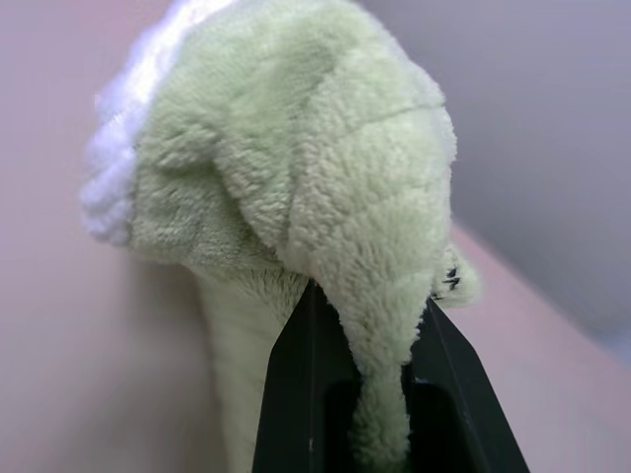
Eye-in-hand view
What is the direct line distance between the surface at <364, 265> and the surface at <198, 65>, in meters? 0.051 meters
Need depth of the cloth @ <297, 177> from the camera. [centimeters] 6.7 centimeters
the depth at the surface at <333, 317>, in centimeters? 6.5 centimeters
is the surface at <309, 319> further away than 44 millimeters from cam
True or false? true
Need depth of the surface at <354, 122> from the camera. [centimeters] 6.3 centimeters
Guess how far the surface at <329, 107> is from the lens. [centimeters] 6.5 centimeters
